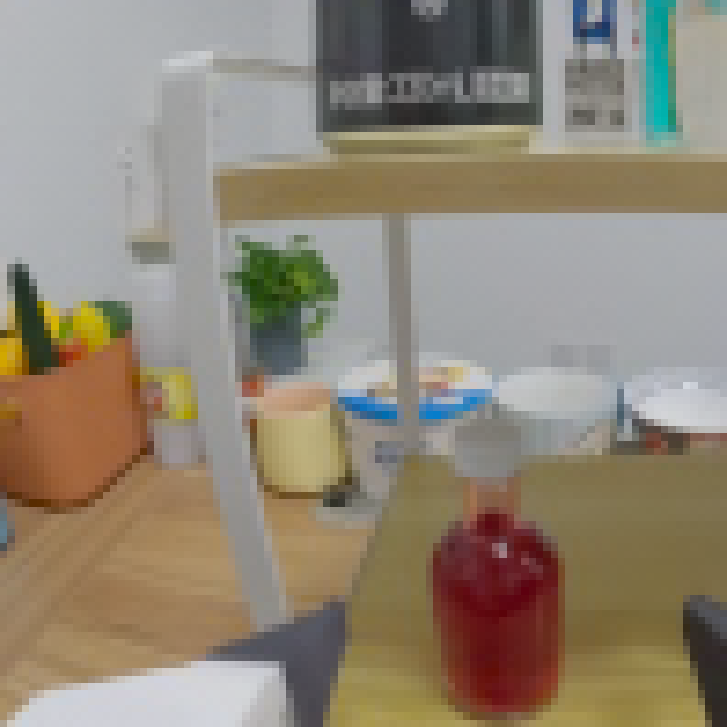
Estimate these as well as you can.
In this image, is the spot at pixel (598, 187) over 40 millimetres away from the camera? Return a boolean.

True

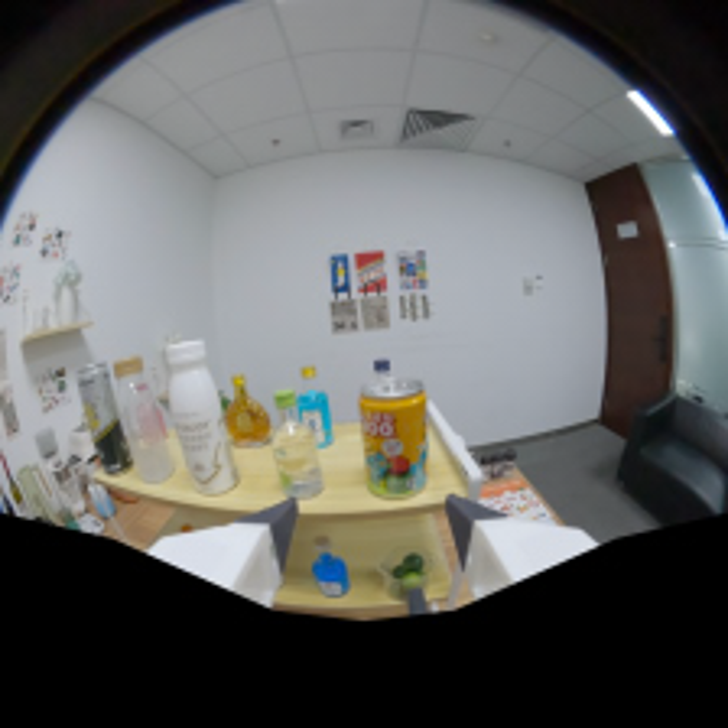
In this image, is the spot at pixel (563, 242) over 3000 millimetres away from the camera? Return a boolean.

False

